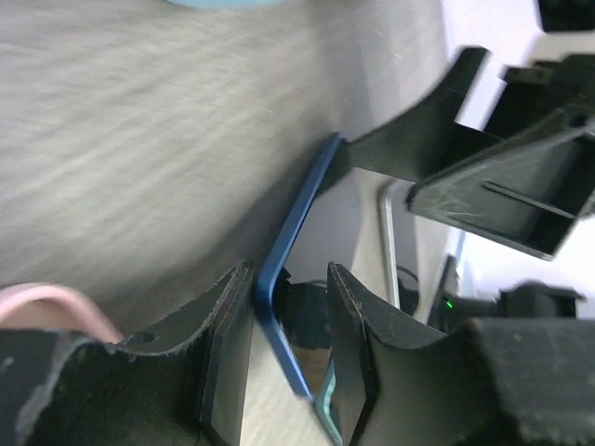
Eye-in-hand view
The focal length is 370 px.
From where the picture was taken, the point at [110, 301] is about 0.116 m away.
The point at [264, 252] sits 0.182 m from the camera.
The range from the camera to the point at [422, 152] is 0.261 m.
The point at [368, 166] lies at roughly 0.254 m from the camera.
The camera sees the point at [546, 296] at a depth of 0.411 m.
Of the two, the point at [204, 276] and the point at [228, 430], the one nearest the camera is the point at [228, 430].
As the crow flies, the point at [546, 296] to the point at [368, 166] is 0.306 m.
